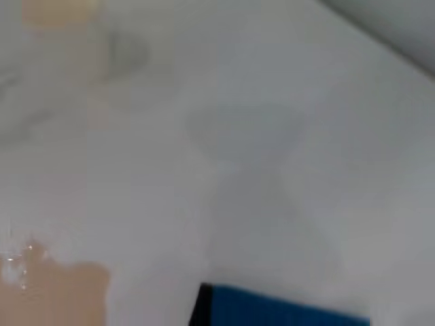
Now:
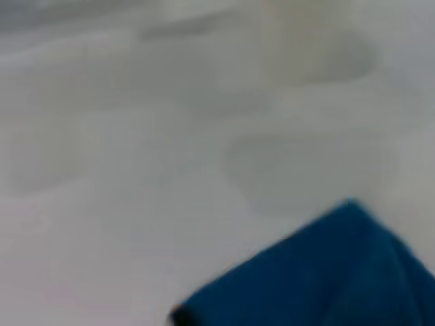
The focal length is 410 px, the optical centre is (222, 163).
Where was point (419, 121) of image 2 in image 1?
[174, 93]
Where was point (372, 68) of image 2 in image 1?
[141, 61]
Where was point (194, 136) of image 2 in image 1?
[19, 141]
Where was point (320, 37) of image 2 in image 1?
[103, 45]
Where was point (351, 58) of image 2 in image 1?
[126, 56]
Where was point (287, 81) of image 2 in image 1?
[82, 85]
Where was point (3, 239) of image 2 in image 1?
out of view
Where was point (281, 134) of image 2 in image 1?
[81, 124]
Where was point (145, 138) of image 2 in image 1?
out of view
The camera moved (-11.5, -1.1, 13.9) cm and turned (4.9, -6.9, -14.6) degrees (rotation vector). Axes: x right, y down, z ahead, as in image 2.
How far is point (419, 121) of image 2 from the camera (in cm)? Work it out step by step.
Same point in image 1: (174, 93)
Lens distortion: small
Without the rotation = (174, 93) rotated by (-4.9, 6.9, 14.6) degrees = (238, 125)
Parallax in x = 238 − 419 = -181 px
Pixels from centre = 238 − 222 = 16 px
Depth = (focal length × move right − pixels from centre × move ahead) ÷ parallax = (410 × (-11.5) − 16 × 13.9) ÷ (-181) = (-4715 − 222.4) ÷ (-181) = -4937.4 ÷ (-181) = 27.3 cm
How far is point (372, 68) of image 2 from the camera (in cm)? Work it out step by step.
Same point in image 1: (141, 61)
Lens distortion: small
Without the rotation = (141, 61) rotated by (-4.9, 6.9, 14.6) degrees = (215, 88)
Parallax in x = 215 − 372 = -157 px
Pixels from centre = 215 − 222 = -7 px
Depth = (focal length × move right − pixels from centre × move ahead) ÷ parallax = (410 × (-11.5) − (-7) × 13.9) ÷ (-157) = (-4715 − (-97.3)) ÷ (-157) = -4617.7 ÷ (-157) = 29.4 cm
